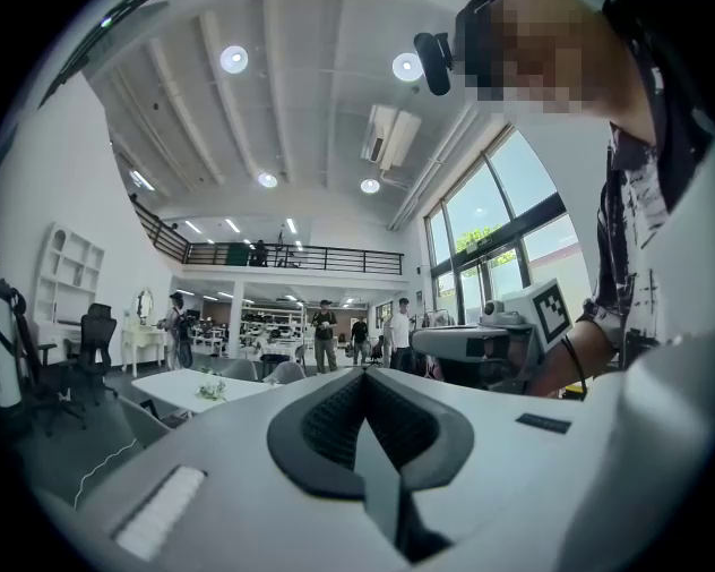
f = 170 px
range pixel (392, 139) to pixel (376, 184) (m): 1.36
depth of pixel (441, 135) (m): 3.04
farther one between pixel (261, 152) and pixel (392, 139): pixel (261, 152)
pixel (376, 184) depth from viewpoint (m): 4.55
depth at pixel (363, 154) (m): 4.00
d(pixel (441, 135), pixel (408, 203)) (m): 2.15
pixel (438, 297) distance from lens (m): 4.52
